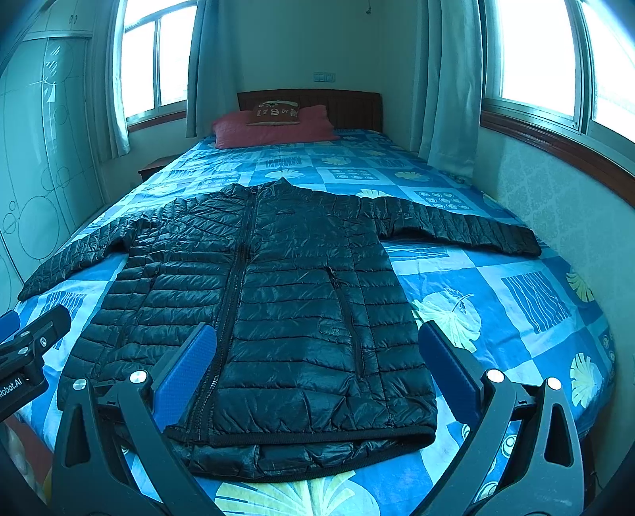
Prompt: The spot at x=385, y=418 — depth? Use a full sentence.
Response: The spot at x=385, y=418 lies at roughly 193 mm from the camera.

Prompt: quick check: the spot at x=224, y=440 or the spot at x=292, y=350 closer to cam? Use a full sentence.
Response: Out of the spot at x=224, y=440 and the spot at x=292, y=350, closest to the camera is the spot at x=224, y=440.

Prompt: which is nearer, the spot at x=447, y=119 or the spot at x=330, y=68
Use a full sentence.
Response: In this photo, of the spot at x=447, y=119 and the spot at x=330, y=68, the one closer to the camera is the spot at x=447, y=119.

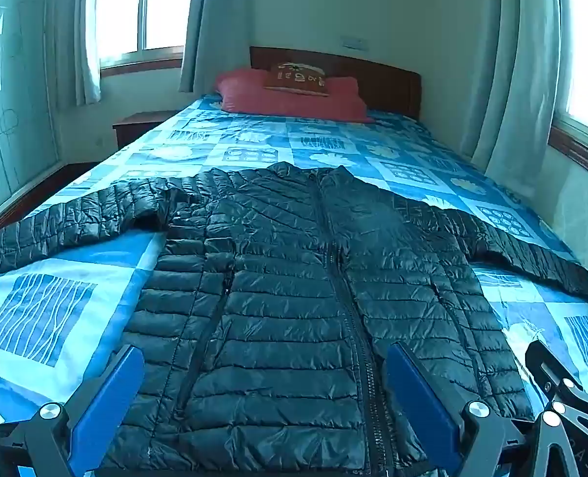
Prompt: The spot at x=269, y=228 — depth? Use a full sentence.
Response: The spot at x=269, y=228 lies at roughly 493 mm from the camera.

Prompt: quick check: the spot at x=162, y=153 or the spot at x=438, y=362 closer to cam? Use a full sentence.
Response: Out of the spot at x=162, y=153 and the spot at x=438, y=362, closest to the camera is the spot at x=438, y=362.

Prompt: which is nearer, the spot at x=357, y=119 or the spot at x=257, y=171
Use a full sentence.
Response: In this photo, of the spot at x=357, y=119 and the spot at x=257, y=171, the one closer to the camera is the spot at x=257, y=171.

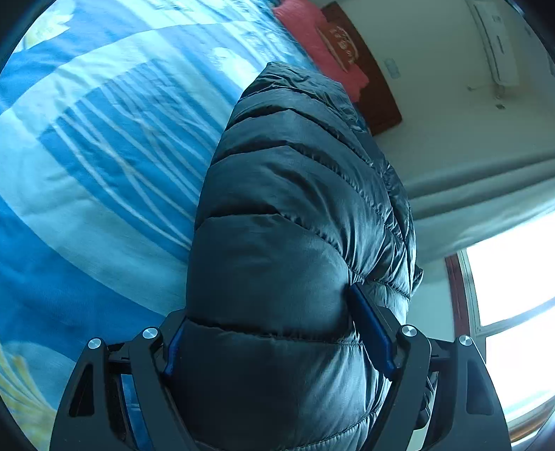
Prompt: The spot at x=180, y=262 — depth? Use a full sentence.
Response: The spot at x=180, y=262 lies at roughly 140 mm from the camera.

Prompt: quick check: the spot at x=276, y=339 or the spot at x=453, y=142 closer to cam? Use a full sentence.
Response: Out of the spot at x=276, y=339 and the spot at x=453, y=142, closest to the camera is the spot at x=276, y=339.

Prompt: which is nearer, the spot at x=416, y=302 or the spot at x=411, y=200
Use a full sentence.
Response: In this photo, of the spot at x=416, y=302 and the spot at x=411, y=200, the one closer to the camera is the spot at x=416, y=302.

